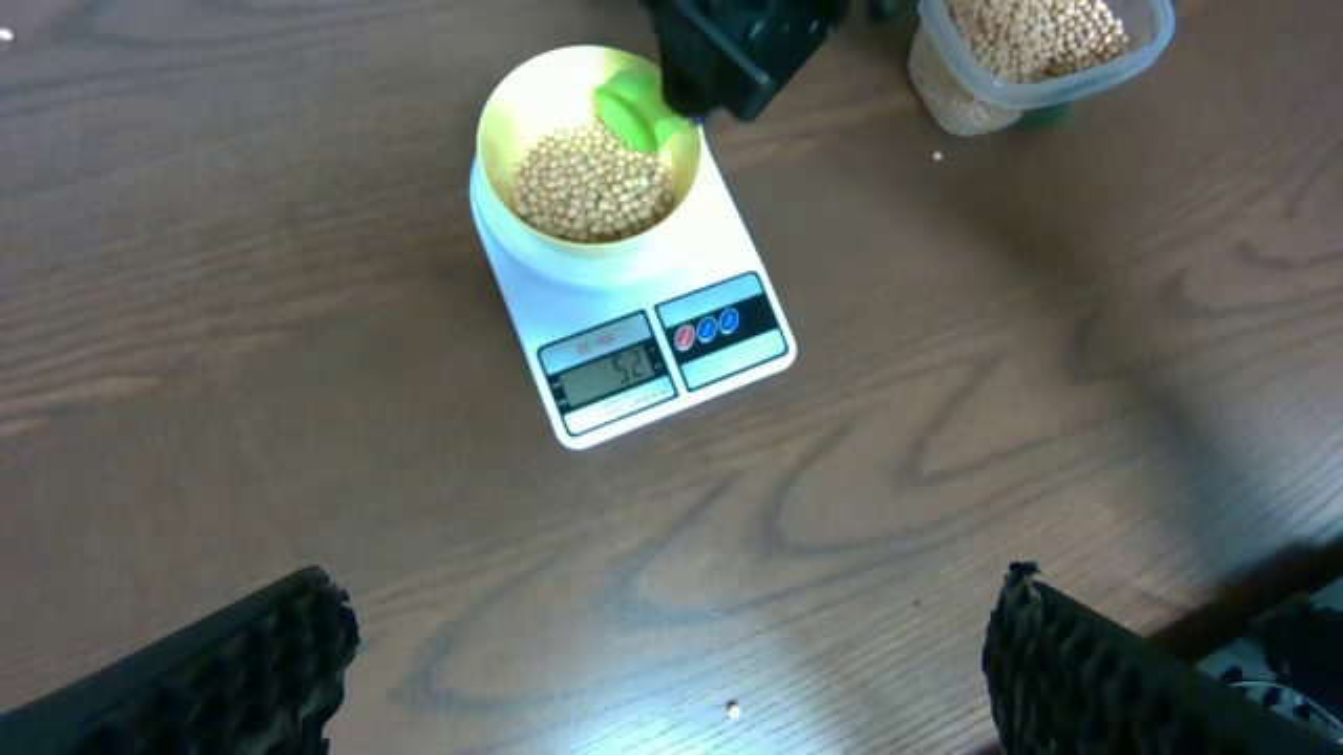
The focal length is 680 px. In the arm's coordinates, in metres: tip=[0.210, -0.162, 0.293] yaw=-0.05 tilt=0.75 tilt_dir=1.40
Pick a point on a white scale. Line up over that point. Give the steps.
White scale: pixel (655, 332)
Where the gripper would land: (615, 591)
Error right in the image ≈ 0.018 m
Error up in the image ≈ 0.146 m
Image right, in the arm's axes = (cos(yaw), sin(yaw)) = (cos(-0.05), sin(-0.05)) = (0.999, -0.050)
Image up, in the arm's axes = (-sin(yaw), cos(yaw)) = (0.050, 0.999)
Move = error right × image right + error up × image up = 0.018 × (0.999, -0.050) + 0.146 × (0.050, 0.999) = (0.025, 0.145) m
Goal = tip + move = (0.210, -0.162) + (0.025, 0.145) = (0.235, -0.017) m
Distance to move = √(0.025² + 0.145²) = 0.147 m
Lined up before moving (within 0.02 m)? 0.147 ≥ 0.02, so no
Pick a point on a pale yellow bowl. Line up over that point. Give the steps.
Pale yellow bowl: pixel (538, 103)
Where the gripper would land: (615, 591)
Error right in the image ≈ -0.054 m
Error up in the image ≈ 0.260 m
Image right, in the arm's axes = (cos(yaw), sin(yaw)) = (cos(-0.05), sin(-0.05)) = (0.999, -0.050)
Image up, in the arm's axes = (-sin(yaw), cos(yaw)) = (0.050, 0.999)
Move = error right × image right + error up × image up = -0.054 × (0.999, -0.050) + 0.260 × (0.050, 0.999) = (-0.041, 0.262) m
Goal = tip + move = (0.210, -0.162) + (-0.041, 0.262) = (0.169, 0.100) m
Distance to move = √((-0.041)² + 0.262²) = 0.265 m
Lined up before moving (within 0.02 m)? 0.265 ≥ 0.02, so no
